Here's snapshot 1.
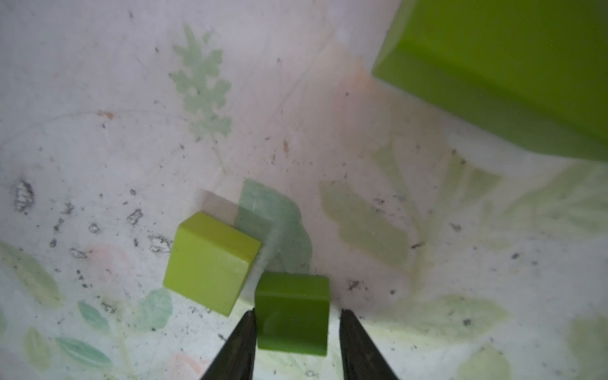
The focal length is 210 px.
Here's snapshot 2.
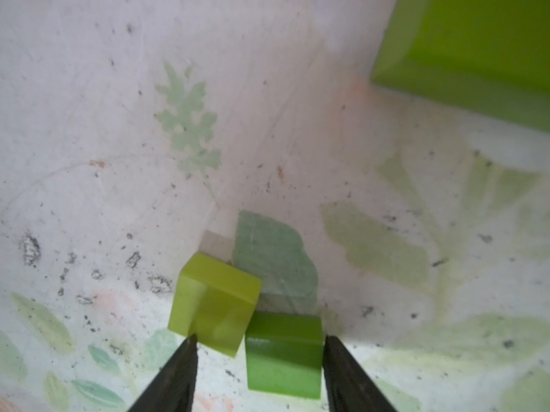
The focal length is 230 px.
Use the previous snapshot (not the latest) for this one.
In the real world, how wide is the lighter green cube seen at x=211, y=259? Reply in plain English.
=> Something like 3.0 cm.
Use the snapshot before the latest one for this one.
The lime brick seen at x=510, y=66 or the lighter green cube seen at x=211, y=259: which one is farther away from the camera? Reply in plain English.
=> the lighter green cube
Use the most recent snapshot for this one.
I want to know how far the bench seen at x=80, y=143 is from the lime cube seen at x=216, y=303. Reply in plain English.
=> Estimated: 7.9 cm.
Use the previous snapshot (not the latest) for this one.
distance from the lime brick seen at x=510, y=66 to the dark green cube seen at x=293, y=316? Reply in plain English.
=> Straight line: 9.2 cm.
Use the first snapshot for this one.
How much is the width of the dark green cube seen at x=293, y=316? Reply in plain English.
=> Maybe 3.0 cm.
